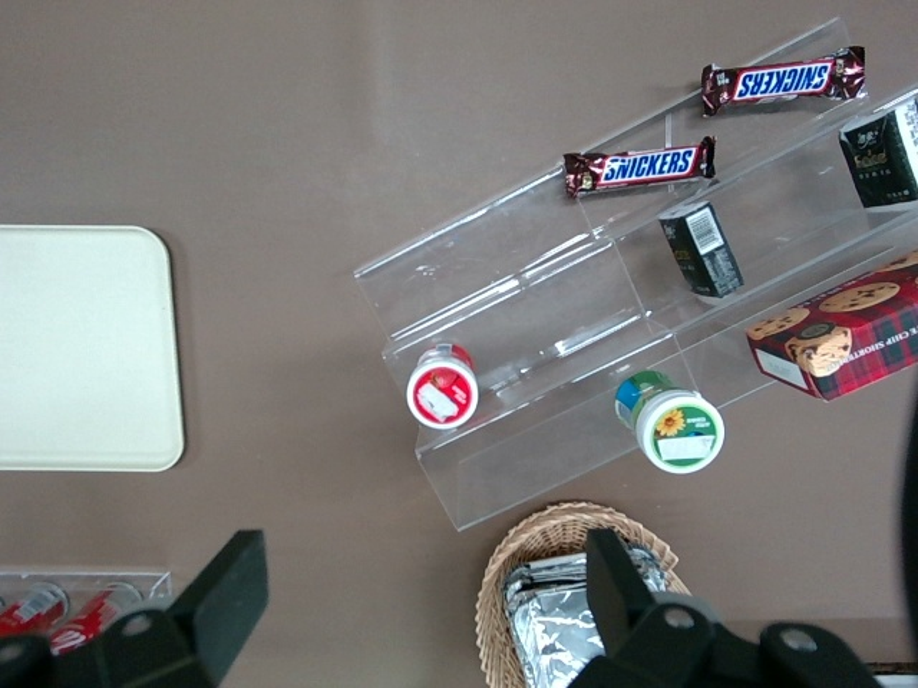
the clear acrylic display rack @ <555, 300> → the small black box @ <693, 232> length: 16.5 centimetres
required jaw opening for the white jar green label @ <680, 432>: 4.7 centimetres
